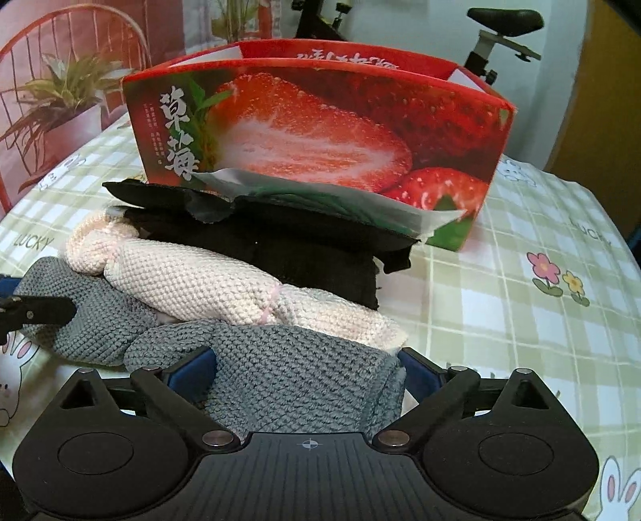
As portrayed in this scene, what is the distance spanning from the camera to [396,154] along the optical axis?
0.180 metres

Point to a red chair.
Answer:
[60,48]

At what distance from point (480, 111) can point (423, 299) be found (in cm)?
13.1

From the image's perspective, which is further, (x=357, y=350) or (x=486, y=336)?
(x=486, y=336)

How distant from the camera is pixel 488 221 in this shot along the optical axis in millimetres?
253

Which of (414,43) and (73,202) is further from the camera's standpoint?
(414,43)

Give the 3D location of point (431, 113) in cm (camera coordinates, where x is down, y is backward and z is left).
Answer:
(-10.2, -15.0, -7.6)

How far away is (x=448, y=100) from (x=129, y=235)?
0.235 metres

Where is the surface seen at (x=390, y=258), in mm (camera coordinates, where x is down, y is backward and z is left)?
(-14, -185, -53)

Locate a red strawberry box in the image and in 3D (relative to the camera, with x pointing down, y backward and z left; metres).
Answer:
[313,128], at (-0.102, -0.183, -0.004)

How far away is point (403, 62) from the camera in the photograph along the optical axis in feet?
0.946

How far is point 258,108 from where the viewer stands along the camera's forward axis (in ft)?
0.596

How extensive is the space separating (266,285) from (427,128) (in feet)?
0.451

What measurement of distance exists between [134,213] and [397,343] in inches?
7.95

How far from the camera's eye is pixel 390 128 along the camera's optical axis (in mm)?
167

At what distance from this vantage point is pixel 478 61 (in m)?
0.603

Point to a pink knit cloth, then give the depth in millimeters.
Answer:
(192, 280), 161 millimeters

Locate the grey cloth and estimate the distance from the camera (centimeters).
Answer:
[289, 360], 12.8 centimeters

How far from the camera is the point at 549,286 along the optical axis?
199mm

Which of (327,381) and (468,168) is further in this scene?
(468,168)

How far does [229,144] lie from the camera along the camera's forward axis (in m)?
0.211
